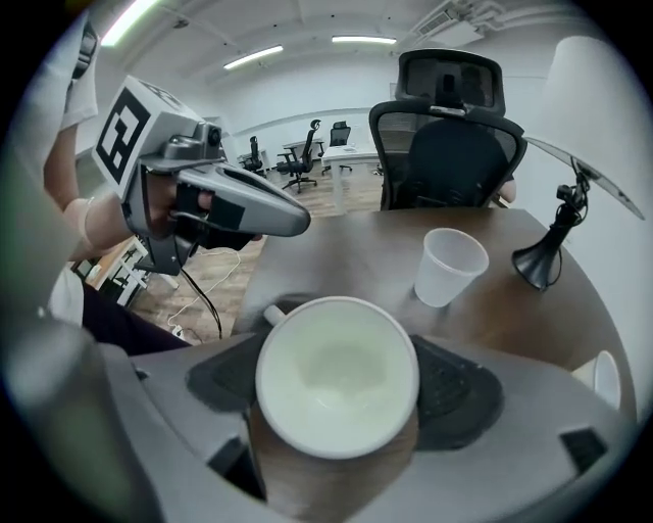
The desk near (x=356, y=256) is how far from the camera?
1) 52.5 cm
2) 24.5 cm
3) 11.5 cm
2

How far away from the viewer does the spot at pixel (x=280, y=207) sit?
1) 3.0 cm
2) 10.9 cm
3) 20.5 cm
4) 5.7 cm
2

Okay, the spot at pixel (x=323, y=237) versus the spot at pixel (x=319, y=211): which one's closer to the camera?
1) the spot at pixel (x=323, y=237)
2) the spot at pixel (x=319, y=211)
1

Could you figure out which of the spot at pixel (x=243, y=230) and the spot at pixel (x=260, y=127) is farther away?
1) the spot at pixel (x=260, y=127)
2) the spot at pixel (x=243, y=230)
1

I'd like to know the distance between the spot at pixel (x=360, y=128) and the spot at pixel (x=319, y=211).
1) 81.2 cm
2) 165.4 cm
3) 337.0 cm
3

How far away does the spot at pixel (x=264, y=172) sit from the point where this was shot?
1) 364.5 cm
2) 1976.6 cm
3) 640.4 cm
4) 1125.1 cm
1

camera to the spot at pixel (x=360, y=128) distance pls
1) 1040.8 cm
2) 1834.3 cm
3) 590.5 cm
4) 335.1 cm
4

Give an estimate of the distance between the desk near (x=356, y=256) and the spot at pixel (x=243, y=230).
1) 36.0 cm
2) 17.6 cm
2

